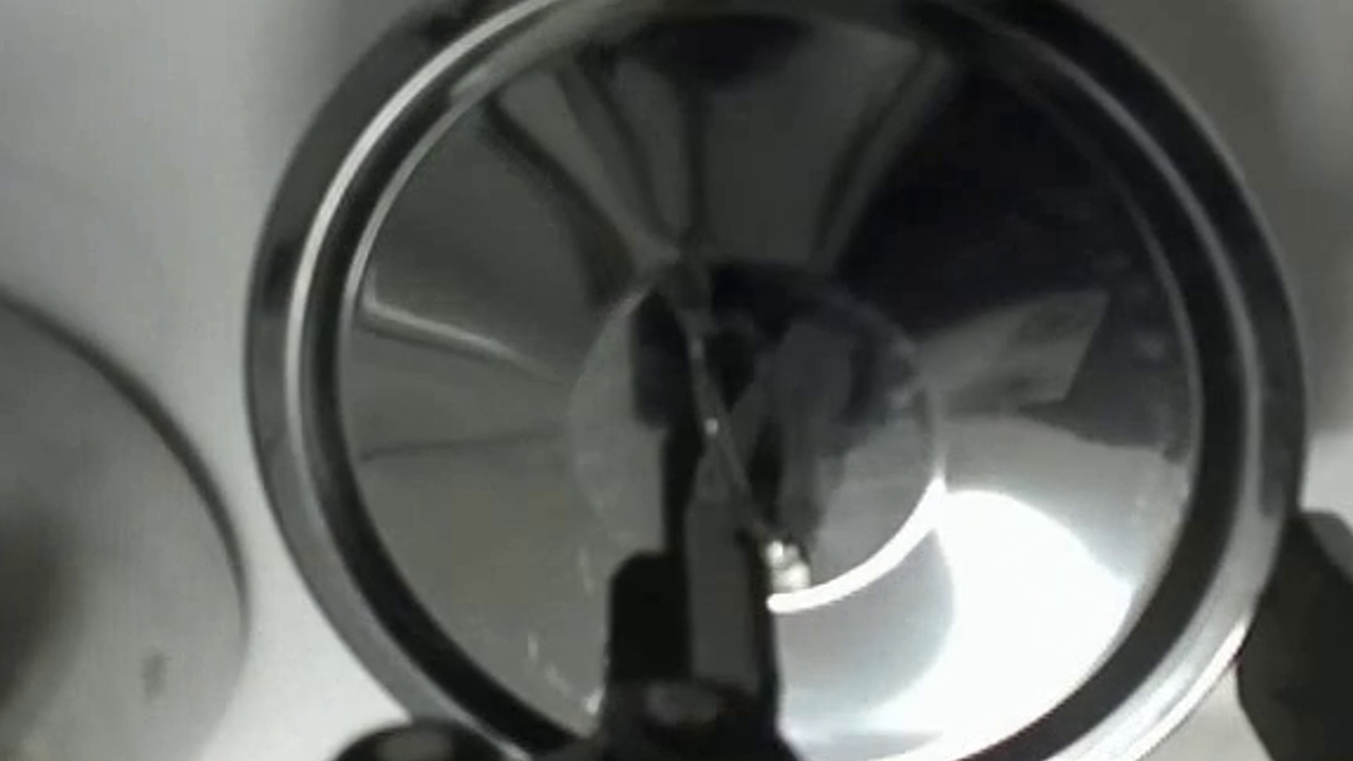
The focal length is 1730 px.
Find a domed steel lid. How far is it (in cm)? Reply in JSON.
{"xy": [746, 118], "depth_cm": 14.8}
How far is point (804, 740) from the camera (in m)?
0.171
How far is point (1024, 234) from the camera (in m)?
0.149
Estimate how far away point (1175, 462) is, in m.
0.158
